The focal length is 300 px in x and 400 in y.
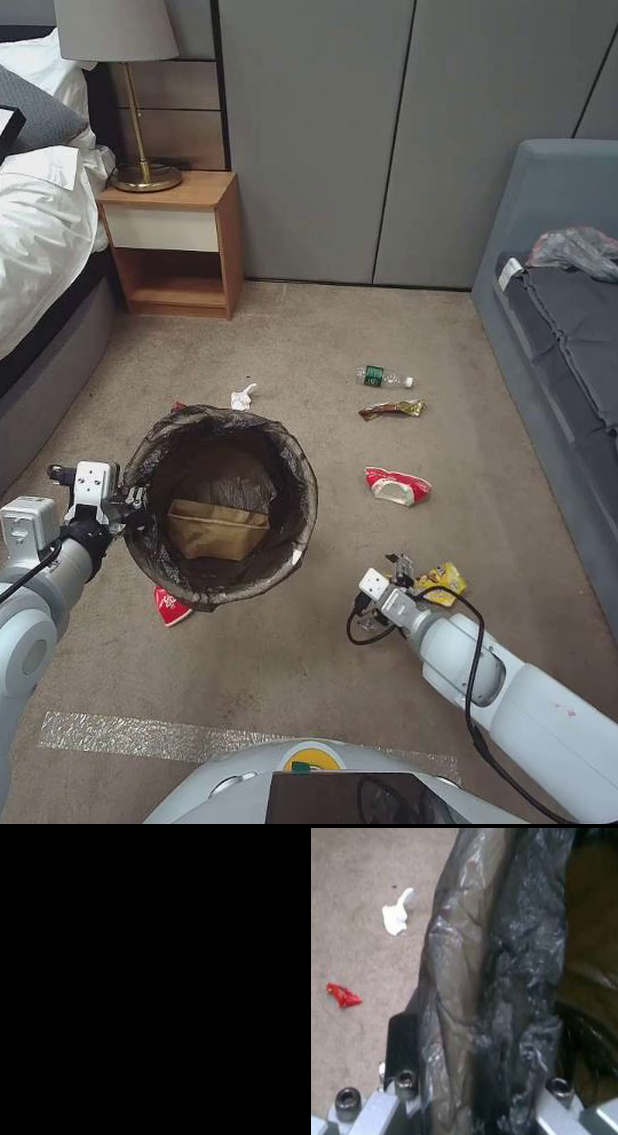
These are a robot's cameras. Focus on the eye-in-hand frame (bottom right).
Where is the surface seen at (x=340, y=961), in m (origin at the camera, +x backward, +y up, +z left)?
(-0.707, 0.038, 0.305)

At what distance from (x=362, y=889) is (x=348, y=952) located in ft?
0.654

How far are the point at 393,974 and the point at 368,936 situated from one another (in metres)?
0.122

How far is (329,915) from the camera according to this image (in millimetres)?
787

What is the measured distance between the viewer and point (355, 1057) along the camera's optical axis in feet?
1.917

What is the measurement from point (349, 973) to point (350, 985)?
0.031 meters

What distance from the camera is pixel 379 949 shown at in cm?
74.7

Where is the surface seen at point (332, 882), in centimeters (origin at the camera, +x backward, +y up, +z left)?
(-85.7, 22.4, 39.4)

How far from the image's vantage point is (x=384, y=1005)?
0.662m

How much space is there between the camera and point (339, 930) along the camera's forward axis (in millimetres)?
760

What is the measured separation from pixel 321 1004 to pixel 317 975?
0.072 meters

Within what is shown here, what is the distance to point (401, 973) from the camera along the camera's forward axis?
2.352 ft

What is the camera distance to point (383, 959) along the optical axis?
2.401 ft

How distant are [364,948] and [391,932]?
3.06 inches

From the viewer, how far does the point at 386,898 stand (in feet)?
2.797

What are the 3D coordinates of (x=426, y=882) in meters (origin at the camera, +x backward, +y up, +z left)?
(-0.915, 0.223, 0.117)

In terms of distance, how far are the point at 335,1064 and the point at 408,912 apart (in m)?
0.389

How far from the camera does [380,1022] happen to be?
2.088 ft
